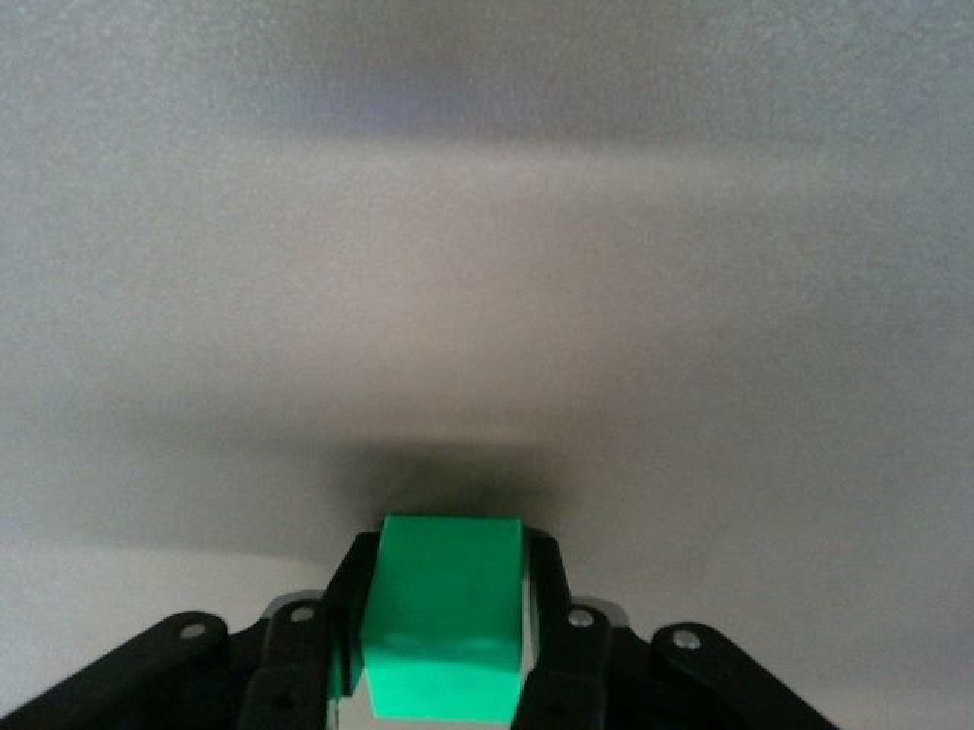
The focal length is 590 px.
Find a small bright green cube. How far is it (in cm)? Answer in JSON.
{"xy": [445, 636], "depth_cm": 12.5}
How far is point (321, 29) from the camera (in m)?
0.10
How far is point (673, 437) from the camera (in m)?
0.14
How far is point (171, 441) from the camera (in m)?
0.14
